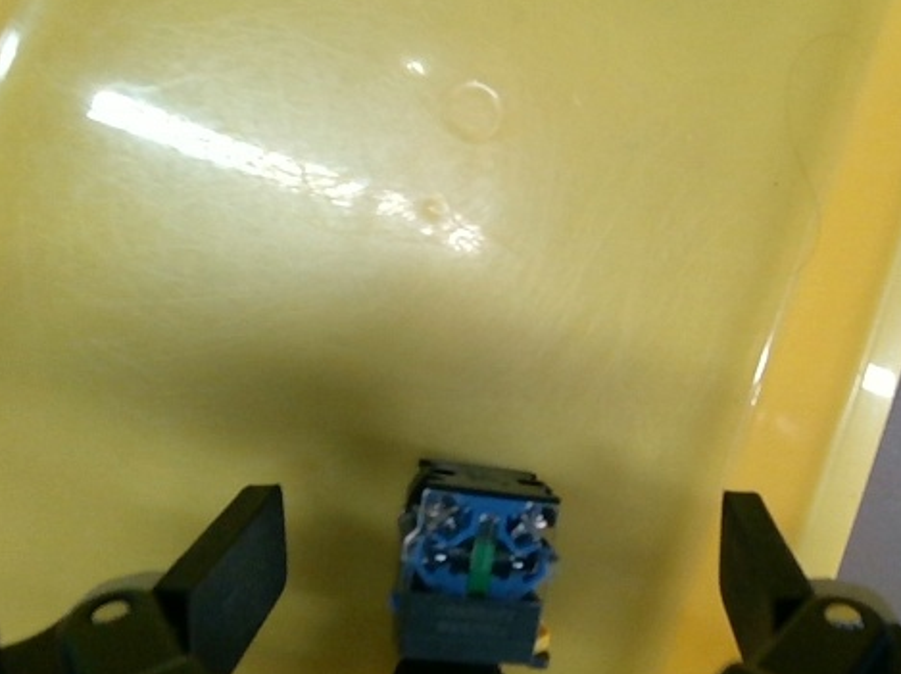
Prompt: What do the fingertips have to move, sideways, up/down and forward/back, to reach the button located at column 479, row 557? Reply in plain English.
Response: Should be 8 millimetres to the left, 16 millimetres down and 8 millimetres forward.

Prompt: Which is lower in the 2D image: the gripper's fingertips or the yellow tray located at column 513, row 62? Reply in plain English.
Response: The gripper's fingertips are lower in the 2D image.

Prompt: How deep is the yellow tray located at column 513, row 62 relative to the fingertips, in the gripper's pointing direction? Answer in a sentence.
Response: That'd be 55 millimetres.

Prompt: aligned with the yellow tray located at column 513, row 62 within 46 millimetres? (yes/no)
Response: No

